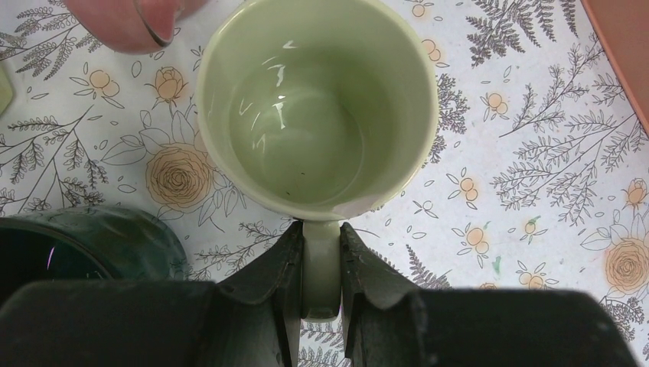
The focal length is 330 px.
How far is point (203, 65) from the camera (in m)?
0.112
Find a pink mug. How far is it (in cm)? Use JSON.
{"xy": [132, 24], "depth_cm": 10.5}
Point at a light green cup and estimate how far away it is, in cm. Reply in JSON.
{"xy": [316, 95], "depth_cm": 17.6}
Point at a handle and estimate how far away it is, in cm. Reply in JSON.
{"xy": [321, 232], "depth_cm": 12.5}
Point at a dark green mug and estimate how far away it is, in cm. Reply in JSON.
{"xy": [91, 242], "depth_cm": 12.0}
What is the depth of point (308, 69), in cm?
15.9
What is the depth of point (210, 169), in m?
0.200
